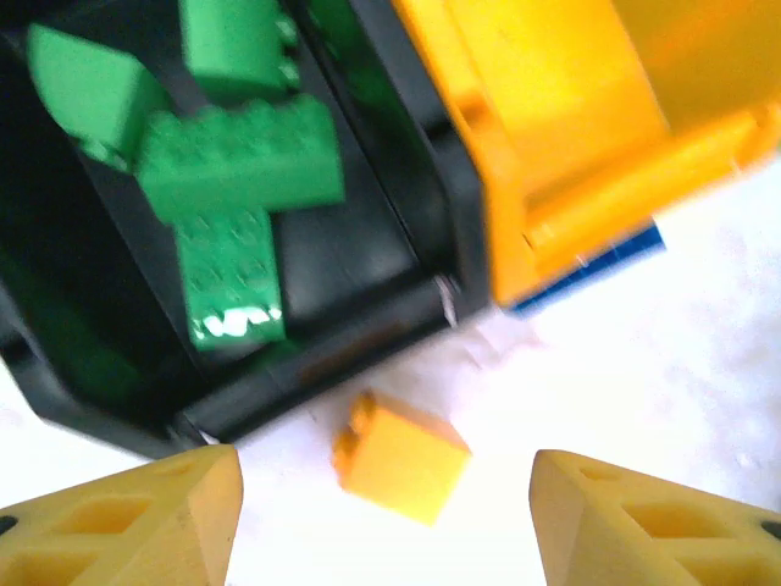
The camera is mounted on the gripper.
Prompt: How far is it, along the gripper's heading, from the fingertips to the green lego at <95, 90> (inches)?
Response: ~3.6 inches.

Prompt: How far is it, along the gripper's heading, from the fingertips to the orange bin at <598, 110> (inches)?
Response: ~5.6 inches.

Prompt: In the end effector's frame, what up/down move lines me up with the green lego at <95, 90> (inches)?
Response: 2.5 inches up.

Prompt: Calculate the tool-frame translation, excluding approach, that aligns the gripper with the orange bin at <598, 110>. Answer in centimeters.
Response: 8.7 centimeters to the right, then 5.5 centimeters up.

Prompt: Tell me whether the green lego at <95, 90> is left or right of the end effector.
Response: Left.

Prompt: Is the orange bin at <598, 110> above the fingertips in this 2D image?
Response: Yes.

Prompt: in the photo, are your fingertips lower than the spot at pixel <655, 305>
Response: Yes.

